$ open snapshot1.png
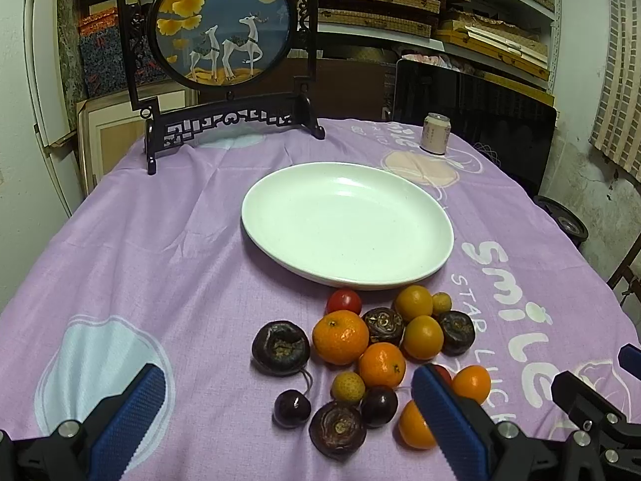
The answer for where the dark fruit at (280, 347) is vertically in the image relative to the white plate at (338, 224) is down.
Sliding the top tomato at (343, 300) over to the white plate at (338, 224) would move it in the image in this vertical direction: up.
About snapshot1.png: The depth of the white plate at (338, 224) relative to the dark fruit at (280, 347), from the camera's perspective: farther.
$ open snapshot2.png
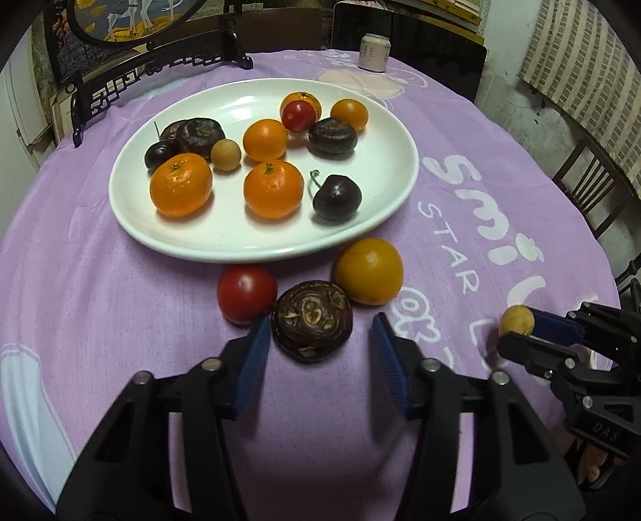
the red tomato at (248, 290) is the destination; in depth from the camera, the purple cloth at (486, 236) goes closer
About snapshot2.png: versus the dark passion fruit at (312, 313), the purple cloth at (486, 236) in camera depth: farther
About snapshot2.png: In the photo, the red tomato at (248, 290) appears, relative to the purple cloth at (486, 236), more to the left.
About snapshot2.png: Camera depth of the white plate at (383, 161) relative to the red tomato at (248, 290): farther.
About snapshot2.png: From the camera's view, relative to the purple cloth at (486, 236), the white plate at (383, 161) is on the left.
